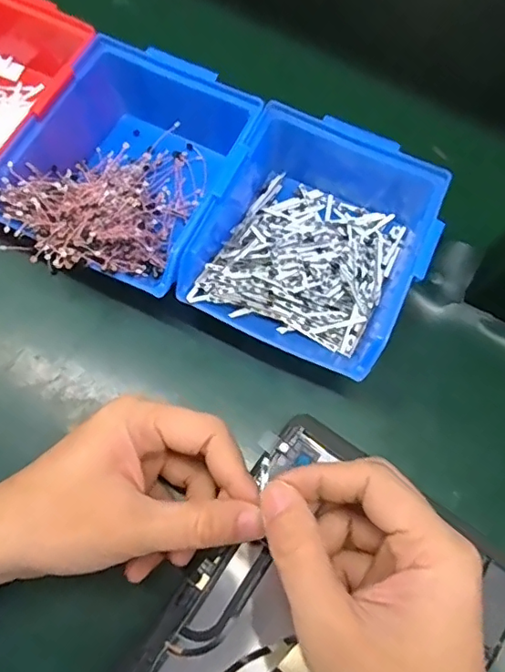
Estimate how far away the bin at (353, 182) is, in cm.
33.6
